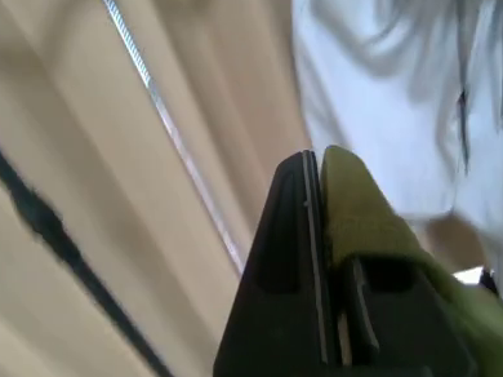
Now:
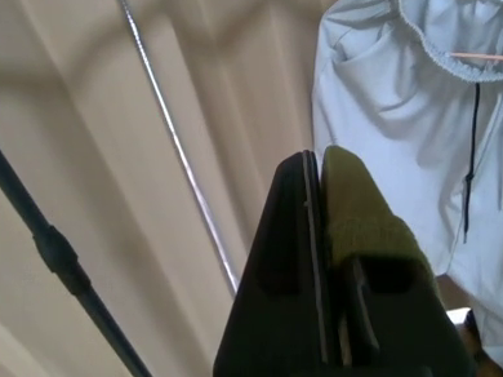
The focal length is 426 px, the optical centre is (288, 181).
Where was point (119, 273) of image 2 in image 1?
[118, 258]
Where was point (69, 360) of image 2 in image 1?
[77, 360]
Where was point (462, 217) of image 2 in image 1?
[461, 145]
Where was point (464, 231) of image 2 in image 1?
[465, 161]
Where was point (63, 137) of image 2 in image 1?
[43, 114]
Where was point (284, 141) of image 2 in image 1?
[271, 104]
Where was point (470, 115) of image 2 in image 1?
[455, 30]
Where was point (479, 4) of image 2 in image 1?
out of view
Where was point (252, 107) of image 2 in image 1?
[234, 67]
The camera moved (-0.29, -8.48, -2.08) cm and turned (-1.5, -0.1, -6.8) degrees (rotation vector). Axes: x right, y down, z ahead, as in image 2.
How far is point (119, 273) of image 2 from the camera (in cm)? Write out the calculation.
Match in image 1: (118, 258)
Lens distortion: small
Without the rotation = (118, 258) rotated by (1.5, 0.1, 6.8) degrees = (112, 226)
Disparity in y = 226 - 273 = -47 px
Pixels from centre = 226 - 181 = 45 px
Depth = (focal length · move down - pixels from centre · move ahead) / disparity = (426 · (-8.48) - 45 · (-2.08)) / (-47) = (-3612.48 - (-93.6)) / (-47) = -3518.88 / (-47) = 74.9 cm
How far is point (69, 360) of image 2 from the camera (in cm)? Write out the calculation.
Match in image 1: (77, 360)
Lens distortion: small
Without the rotation = (77, 360) rotated by (1.5, 0.1, 6.8) degrees = (61, 321)
Disparity in y = 321 - 360 = -39 px
Pixels from centre = 321 - 181 = 140 px
Depth = (focal length · move down - pixels from centre · move ahead) / disparity = (426 · (-8.48) - 140 · (-2.08)) / (-39) = (-3612.48 - (-291.2)) / (-39) = -3321.28 / (-39) = 85.2 cm
